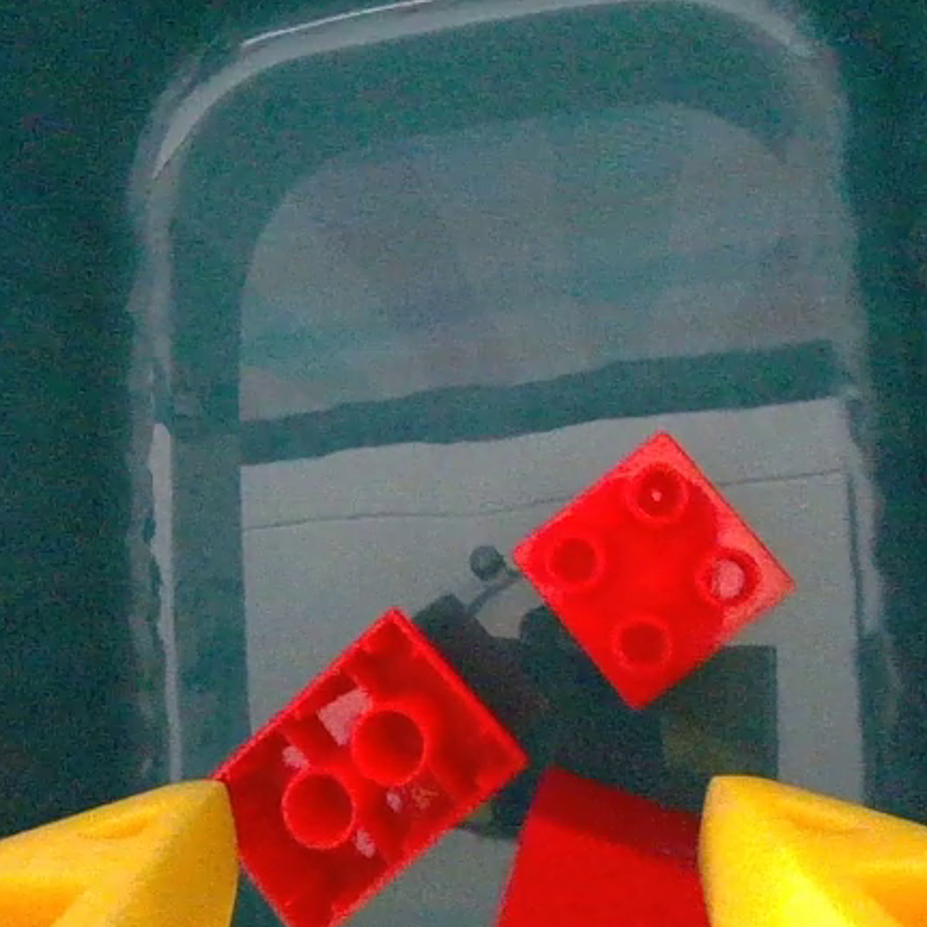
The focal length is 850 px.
lateral and vertical gripper move to the red brick located at (601, 900)	Right by 0.019 m and down by 0.029 m
